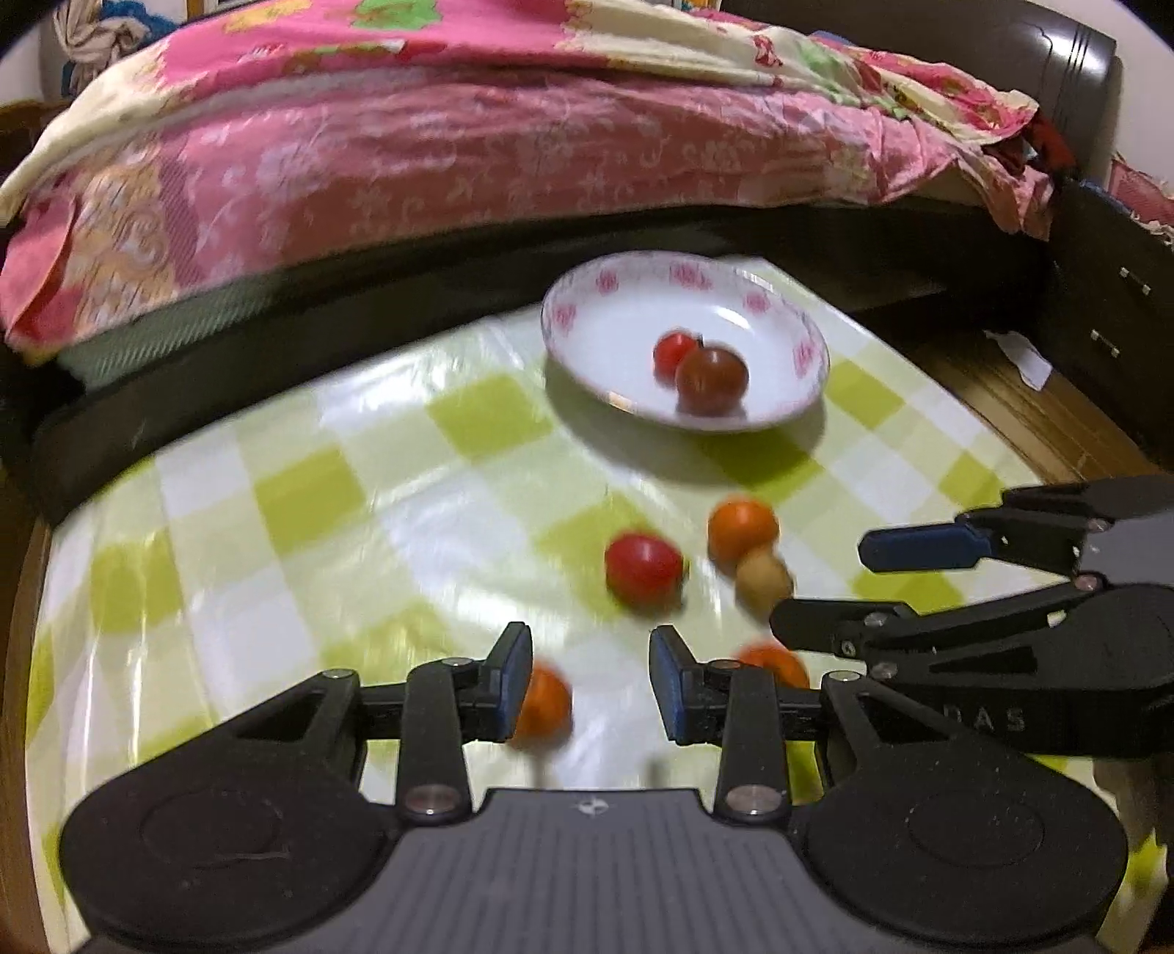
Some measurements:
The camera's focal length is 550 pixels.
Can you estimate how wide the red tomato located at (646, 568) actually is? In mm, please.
34 millimeters
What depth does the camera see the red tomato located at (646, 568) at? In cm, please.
22.6 centimeters
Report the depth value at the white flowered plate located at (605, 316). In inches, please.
14.0 inches
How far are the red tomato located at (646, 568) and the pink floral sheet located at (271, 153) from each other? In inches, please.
12.1 inches
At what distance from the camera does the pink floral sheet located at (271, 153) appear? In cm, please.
22.2 centimeters
